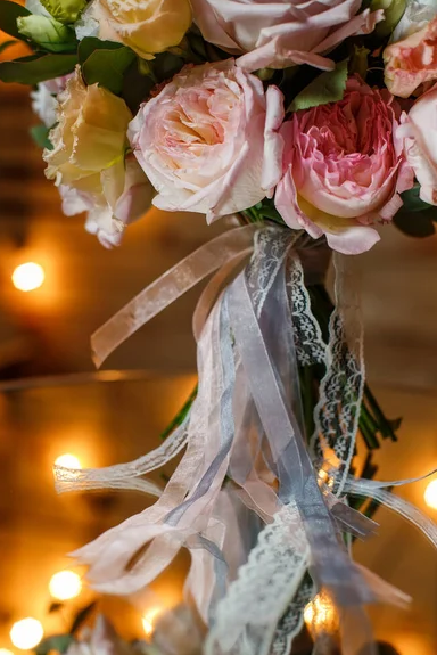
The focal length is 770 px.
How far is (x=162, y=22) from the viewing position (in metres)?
0.56

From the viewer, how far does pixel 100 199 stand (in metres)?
0.70

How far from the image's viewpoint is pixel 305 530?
63 cm

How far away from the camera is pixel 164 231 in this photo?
4.56 ft

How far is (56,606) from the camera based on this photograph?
0.62m

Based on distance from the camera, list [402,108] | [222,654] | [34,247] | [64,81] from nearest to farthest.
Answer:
1. [222,654]
2. [402,108]
3. [64,81]
4. [34,247]

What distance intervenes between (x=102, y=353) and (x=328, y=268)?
10.6 inches

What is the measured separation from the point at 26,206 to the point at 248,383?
0.83 meters

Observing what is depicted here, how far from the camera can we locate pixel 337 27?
0.56 m

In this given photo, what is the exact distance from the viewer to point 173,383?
1.09 metres

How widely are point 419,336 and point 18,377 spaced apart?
29.7 inches

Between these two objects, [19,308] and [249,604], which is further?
[19,308]

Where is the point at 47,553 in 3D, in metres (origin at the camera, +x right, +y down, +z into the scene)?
(-0.16, 0.21, 0.72)

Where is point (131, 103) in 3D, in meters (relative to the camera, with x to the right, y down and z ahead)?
(-0.08, -0.19, 0.66)

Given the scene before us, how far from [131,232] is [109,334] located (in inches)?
22.7

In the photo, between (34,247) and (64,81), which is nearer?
(64,81)

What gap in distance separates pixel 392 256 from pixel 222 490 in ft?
2.20

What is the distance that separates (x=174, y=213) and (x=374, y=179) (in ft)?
2.64

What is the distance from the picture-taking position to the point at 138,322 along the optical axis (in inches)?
33.4

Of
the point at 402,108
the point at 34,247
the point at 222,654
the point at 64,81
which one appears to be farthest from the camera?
the point at 34,247

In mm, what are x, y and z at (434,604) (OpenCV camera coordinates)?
(178, 228, 632)

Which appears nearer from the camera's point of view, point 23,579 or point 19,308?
point 23,579

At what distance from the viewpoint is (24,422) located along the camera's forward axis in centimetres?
100
